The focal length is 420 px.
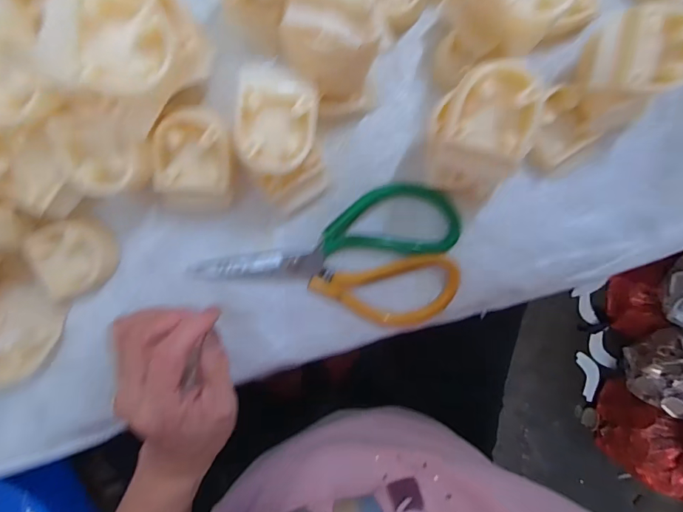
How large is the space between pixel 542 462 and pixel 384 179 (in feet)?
3.71

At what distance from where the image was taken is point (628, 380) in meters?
1.02

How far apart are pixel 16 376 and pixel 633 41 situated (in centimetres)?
45.8

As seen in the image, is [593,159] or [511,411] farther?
[511,411]

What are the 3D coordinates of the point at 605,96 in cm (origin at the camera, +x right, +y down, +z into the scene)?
(17.1, -10.4, 27.3)

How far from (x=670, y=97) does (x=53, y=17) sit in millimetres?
395

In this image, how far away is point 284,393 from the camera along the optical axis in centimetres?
48.6

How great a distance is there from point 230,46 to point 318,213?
0.13 meters

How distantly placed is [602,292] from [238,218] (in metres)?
1.06

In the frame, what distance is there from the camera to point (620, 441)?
102.9 centimetres

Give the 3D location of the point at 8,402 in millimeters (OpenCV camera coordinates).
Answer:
(-244, 107, 308)

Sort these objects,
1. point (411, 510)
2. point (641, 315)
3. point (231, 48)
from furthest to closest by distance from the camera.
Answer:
point (641, 315) → point (231, 48) → point (411, 510)

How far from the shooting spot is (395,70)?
0.30m

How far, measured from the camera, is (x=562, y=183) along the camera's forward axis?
315 mm

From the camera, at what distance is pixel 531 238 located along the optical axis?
12.54 inches

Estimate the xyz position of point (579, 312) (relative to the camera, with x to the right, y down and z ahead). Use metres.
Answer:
(0.615, 0.146, 1.084)

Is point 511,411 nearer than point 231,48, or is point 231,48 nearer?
point 231,48

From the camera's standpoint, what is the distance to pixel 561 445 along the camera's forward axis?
1.12m

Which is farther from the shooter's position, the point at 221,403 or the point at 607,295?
the point at 607,295

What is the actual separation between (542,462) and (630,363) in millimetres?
358

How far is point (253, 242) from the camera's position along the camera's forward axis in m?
0.32

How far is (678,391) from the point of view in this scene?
909mm

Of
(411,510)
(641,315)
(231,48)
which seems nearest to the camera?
(411,510)
